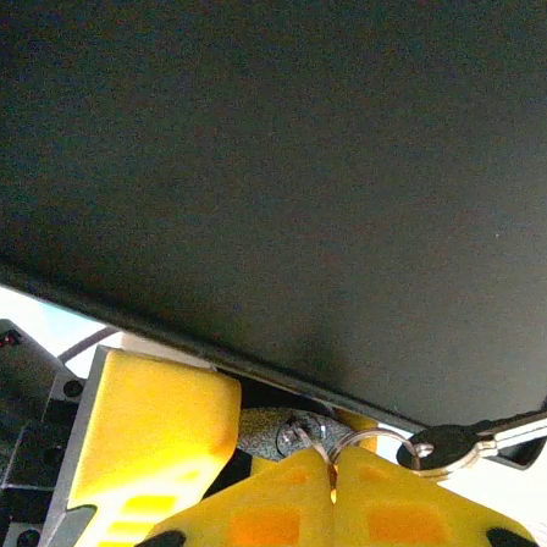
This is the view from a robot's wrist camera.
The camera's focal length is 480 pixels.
1. Sweeping the spare silver key at pixel (489,438) closer to the small grey padlock at pixel (264,430): fingers go on which side of the spare silver key at pixel (489,438), right or left, in the camera view?
right
2. Suppose a pointer is wrongly resting on the small grey padlock at pixel (264,430) instead of the spare silver key at pixel (489,438). To fix it, should it slide left or right in the picture?
right
